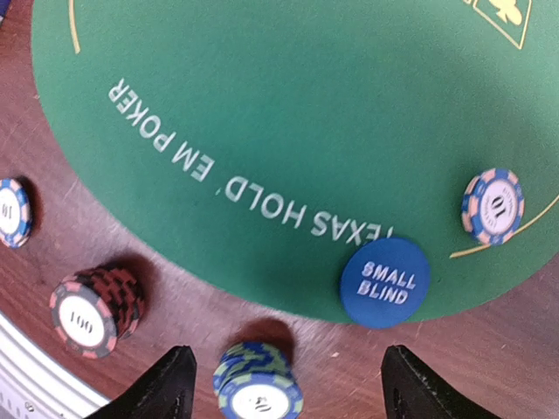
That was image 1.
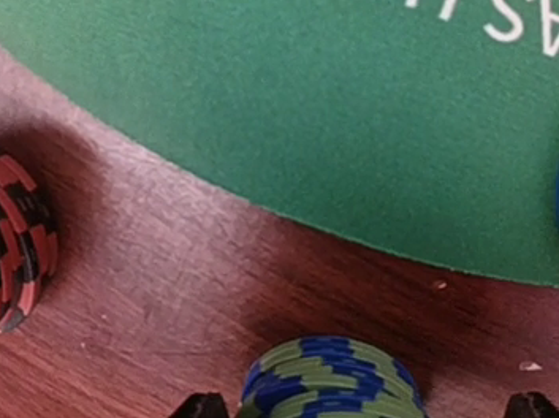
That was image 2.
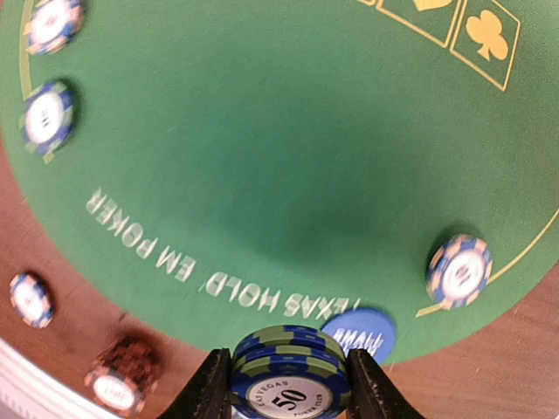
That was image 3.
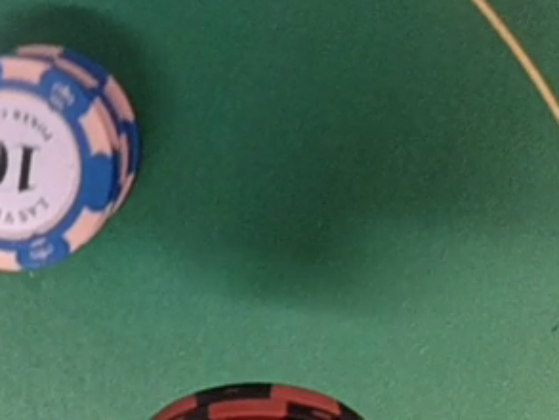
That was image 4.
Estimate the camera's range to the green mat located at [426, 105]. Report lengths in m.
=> 0.133
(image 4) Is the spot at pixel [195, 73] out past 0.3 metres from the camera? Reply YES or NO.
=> NO
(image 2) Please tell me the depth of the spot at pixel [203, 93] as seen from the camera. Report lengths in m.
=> 0.094
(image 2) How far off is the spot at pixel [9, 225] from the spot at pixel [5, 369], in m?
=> 0.060
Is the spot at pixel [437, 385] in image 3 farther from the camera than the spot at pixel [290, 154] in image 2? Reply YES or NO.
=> YES
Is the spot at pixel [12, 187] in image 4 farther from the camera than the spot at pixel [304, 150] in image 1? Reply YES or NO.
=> NO
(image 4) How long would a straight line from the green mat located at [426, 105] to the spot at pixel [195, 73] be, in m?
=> 0.049
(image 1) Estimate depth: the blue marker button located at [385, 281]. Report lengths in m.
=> 0.138
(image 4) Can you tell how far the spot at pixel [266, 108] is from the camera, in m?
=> 0.129
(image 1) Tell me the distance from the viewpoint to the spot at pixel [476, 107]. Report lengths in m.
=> 0.134
